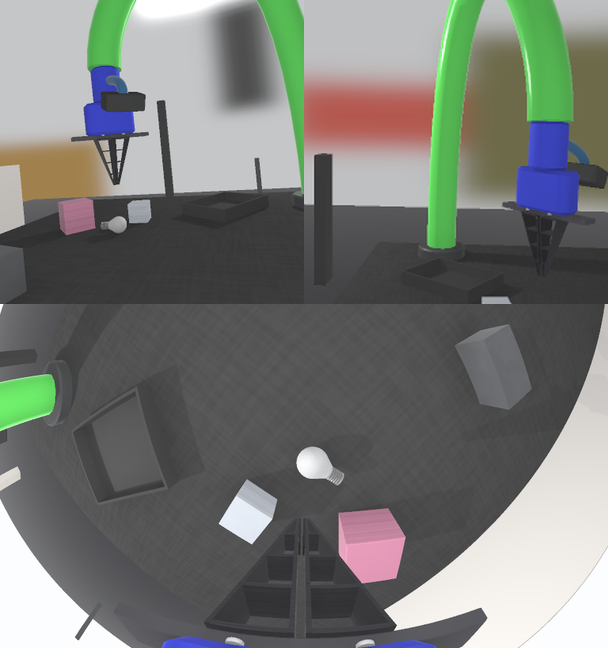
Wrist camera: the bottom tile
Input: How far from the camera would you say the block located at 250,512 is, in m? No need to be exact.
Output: about 0.17 meters
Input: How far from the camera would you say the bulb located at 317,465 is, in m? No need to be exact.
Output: about 0.17 meters
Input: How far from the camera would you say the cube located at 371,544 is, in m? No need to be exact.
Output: about 0.16 meters
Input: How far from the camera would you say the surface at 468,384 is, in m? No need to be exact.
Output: about 0.16 meters
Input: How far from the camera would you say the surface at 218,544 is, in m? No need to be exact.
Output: about 0.23 meters
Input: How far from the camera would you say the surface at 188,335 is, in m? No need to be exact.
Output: about 0.15 meters
